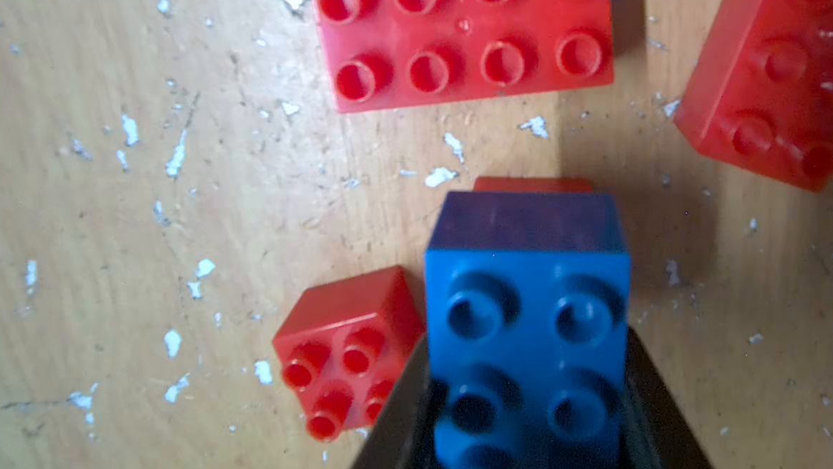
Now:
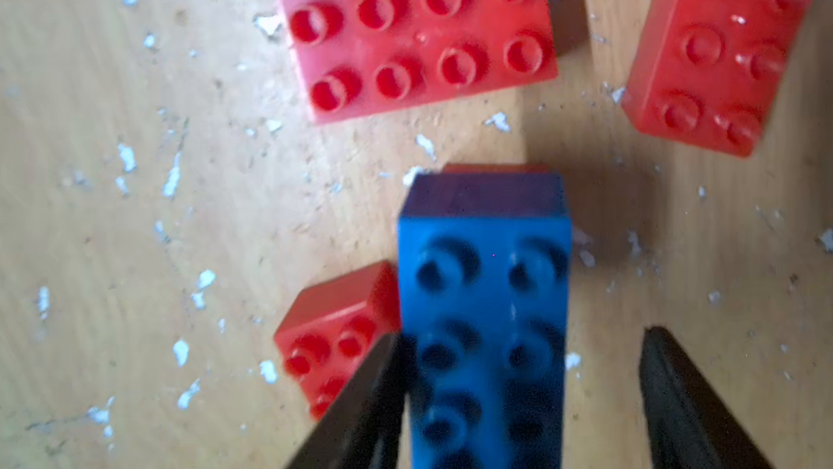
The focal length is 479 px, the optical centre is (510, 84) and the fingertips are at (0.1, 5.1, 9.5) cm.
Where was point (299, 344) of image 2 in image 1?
[300, 351]
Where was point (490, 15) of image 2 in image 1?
[544, 7]
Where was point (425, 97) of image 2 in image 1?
[463, 93]
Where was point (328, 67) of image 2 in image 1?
[357, 51]
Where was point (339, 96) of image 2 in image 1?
[368, 84]
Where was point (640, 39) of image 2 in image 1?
[703, 49]
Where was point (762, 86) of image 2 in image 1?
out of view
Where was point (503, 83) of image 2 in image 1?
[553, 85]
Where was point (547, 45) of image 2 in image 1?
[607, 46]
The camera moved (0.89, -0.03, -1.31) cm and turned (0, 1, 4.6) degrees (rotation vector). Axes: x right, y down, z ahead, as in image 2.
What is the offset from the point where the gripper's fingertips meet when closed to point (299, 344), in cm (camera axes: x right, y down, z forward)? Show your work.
In image 1: (300, 351)
Lens distortion: small
With the camera's turn undone = (300, 351) rotated by (0, -1, -4.6) degrees = (312, 369)
Shift in y = 369 − 344 = 25 px
Pixels from centre = 369 − 84 = 285 px
Depth = (focal length × move down − pixels from centre × move ahead) / shift = (479 × (-0.03) − 285 × (-1.31)) / 25 = (-14.37 − (-373.35)) / 25 = 358.98 / 25 = 14.4 cm
Right of the camera ≈ -6.4 cm
Down from the camera ≈ 7.3 cm
Offset = (right, down, depth) − fingertips = (-6.4, 7.3, 14.4) − (0.1, 5.1, 9.5) = (-6.5, 2.2, 4.9) cm
If I closed now, would that point be between the fingertips? no
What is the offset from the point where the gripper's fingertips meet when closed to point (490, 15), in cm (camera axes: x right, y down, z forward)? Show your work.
In image 1: (544, 7)
Lens distortion: small
With the camera's turn undone = (544, 7) rotated by (0, -1, -4.6) degrees = (529, 5)
Shift in x = 529 − 490 = 39 px
Pixels from centre = 529 − 510 = 19 px
Depth = (focal length × move right − pixels from centre × move ahead) / shift = (479 × 0.89 − 19 × (-1.31)) / 39 = (426.31 − (-24.89)) / 39 = 451.2 / 39 = 11.6 cm
Right of the camera = (x − centre x) × depth / focal length = (490 − 510) × 11.6 / 479 = -0.5 cm
Down from the camera = (y − centre y) × depth / focal length = (15 − 84) × 11.6 / 479 = -1.7 cm
Offset = (right, down, depth) − fingertips = (-0.5, -1.7, 11.6) − (0.1, 5.1, 9.5) = (-0.6, -6.8, 2.1) cm
If I closed now, would that point be between the fingertips? no
